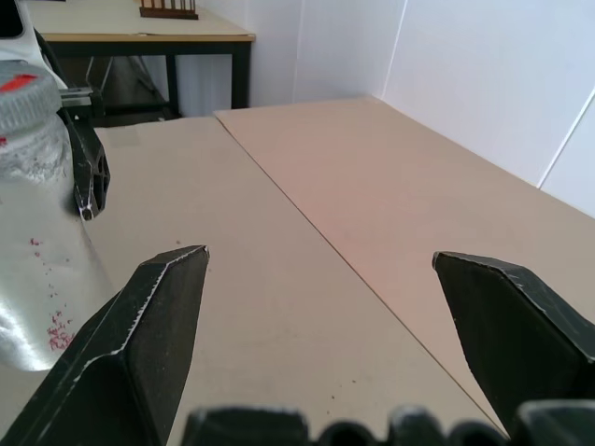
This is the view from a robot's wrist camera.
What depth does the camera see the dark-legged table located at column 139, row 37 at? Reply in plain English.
The depth is 1.081 m.
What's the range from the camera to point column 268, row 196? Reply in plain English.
That's 0.480 m.
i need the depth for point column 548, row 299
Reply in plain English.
Looks like 0.068 m.
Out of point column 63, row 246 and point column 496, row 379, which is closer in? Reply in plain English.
Going with point column 496, row 379.
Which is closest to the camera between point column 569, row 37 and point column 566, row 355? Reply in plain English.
Point column 566, row 355, it seems.
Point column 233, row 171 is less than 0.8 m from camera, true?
yep
